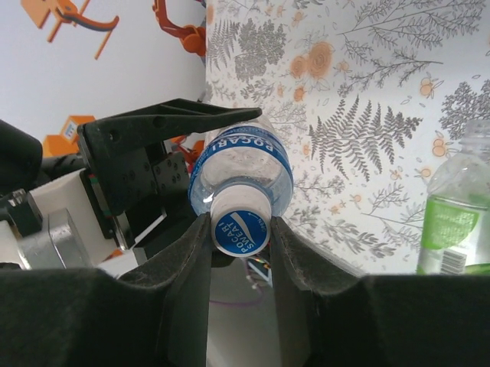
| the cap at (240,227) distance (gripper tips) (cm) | 0.7 |
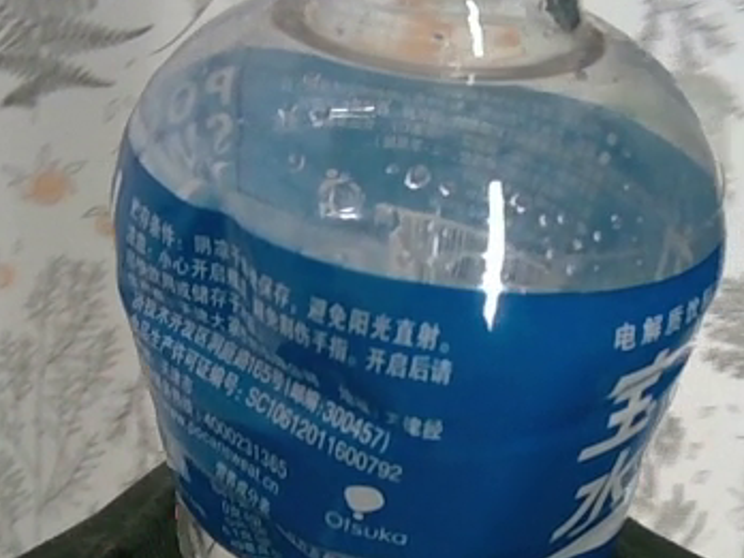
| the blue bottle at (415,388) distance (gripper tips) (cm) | 8.5 |
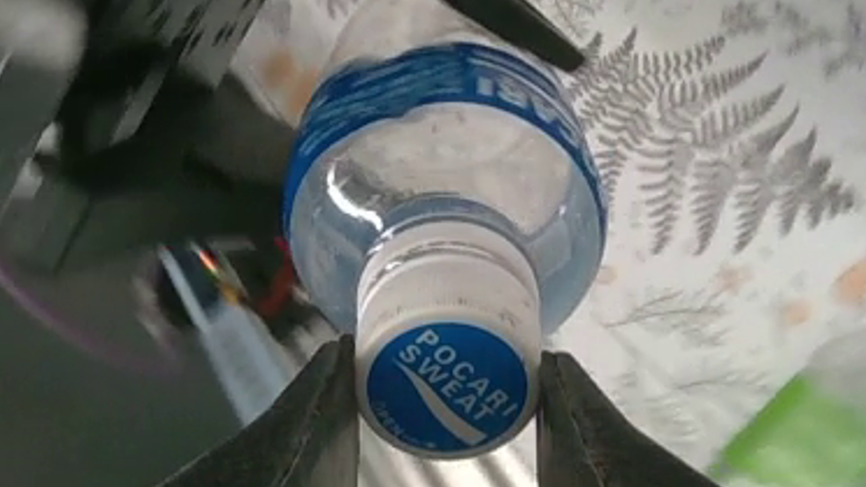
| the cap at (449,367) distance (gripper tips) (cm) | 1.8 |
